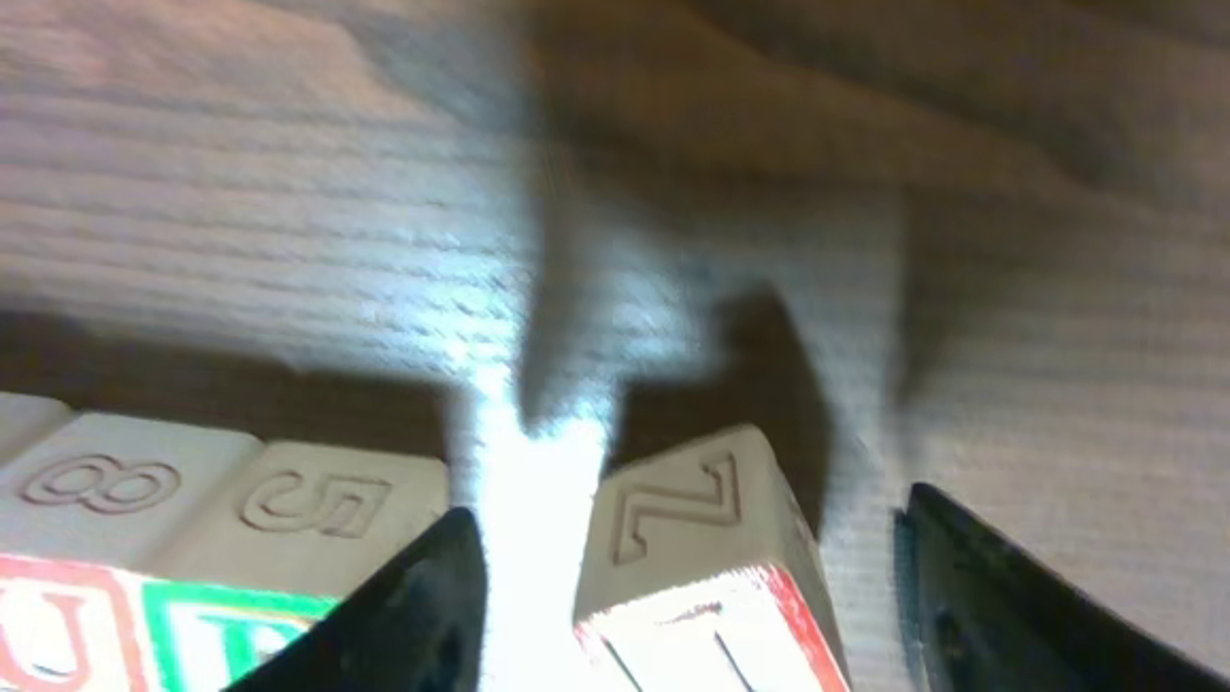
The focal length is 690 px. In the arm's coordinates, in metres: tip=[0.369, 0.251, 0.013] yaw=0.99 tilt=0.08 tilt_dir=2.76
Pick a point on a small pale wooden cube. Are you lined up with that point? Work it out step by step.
Small pale wooden cube: pixel (107, 486)
Where the gripper would land: (673, 559)
Error right in the image ≈ -0.079 m
Error up in the image ≈ 0.008 m
Image right, in the arm's axes = (cos(yaw), sin(yaw)) = (cos(0.99), sin(0.99)) = (0.549, 0.836)
Image up, in the arm's axes = (-sin(yaw), cos(yaw)) = (-0.836, 0.549)
Move = error right * image right + error up * image up = -0.079 * (0.549, 0.836) + 0.008 * (-0.836, 0.549) = (-0.050, -0.062) m
Target = tip + move = (0.369, 0.251) + (-0.050, -0.062) = (0.319, 0.189) m
Length of the move = sqrt((-0.050)^2 + (-0.062)^2) = 0.080 m
Lined up (within 0.02 m)? 0.080 >= 0.02, so no
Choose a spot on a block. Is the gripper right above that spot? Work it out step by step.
Block: pixel (324, 509)
Where the gripper would land: (673, 559)
Error right in the image ≈ -0.049 m
Error up in the image ≈ 0.004 m
Image right, in the arm's axes = (cos(yaw), sin(yaw)) = (cos(0.99), sin(0.99)) = (0.549, 0.836)
Image up, in the arm's axes = (-sin(yaw), cos(yaw)) = (-0.836, 0.549)
Move = error right * image right + error up * image up = -0.049 * (0.549, 0.836) + 0.004 * (-0.836, 0.549) = (-0.030, -0.039) m
Target = tip + move = (0.369, 0.251) + (-0.030, -0.039) = (0.339, 0.212) m
Length of the move = sqrt((-0.030)^2 + (-0.039)^2) = 0.049 m
Lined up (within 0.02 m)? 0.049 >= 0.02, so no
